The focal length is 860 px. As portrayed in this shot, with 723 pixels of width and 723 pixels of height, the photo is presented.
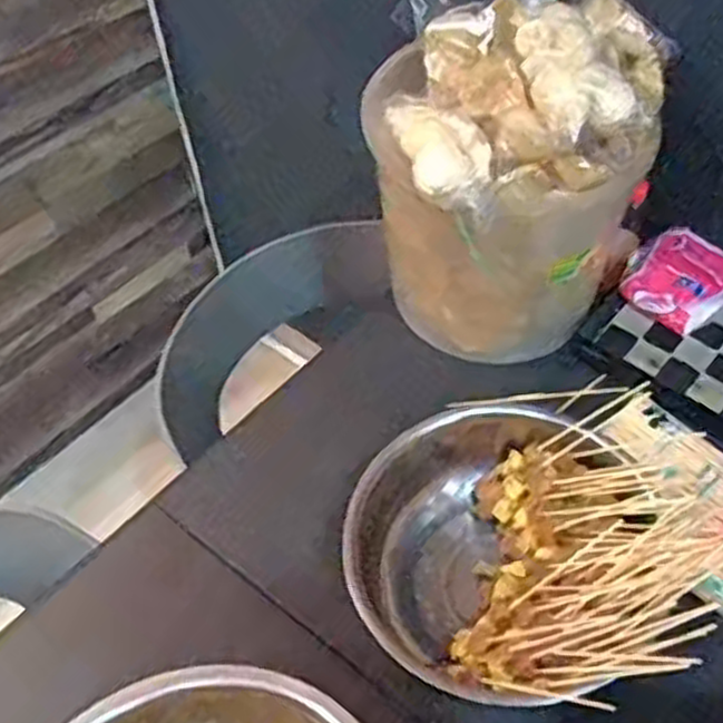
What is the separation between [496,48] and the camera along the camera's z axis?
79.7 cm

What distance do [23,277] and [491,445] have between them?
1014 mm

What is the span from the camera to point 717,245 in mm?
926

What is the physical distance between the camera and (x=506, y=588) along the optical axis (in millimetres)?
778

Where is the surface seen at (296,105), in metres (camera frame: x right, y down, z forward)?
(-0.098, -0.406, 1.376)

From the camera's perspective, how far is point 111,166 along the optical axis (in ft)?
5.082

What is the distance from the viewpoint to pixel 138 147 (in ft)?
5.143

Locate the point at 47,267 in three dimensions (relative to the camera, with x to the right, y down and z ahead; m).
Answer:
(-0.538, -0.163, 1.569)

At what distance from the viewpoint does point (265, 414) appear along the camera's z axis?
1.044 m

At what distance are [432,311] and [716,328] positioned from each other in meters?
0.324

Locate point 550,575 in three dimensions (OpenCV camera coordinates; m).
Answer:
(0.173, 0.194, 0.765)

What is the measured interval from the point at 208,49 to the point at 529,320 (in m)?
0.841

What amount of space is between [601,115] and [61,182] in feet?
3.471

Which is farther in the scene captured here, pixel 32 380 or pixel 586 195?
pixel 32 380

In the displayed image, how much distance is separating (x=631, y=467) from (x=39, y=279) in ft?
3.790

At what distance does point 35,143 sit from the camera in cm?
144.8

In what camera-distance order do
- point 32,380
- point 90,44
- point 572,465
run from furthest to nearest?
point 32,380 → point 90,44 → point 572,465

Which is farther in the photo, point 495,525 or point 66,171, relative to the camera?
point 66,171

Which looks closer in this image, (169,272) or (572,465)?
(572,465)

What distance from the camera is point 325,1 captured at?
1188 mm

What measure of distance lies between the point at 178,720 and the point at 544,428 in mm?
406

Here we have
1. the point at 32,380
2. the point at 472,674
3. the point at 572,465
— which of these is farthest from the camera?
the point at 32,380

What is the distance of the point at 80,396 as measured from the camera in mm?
1708
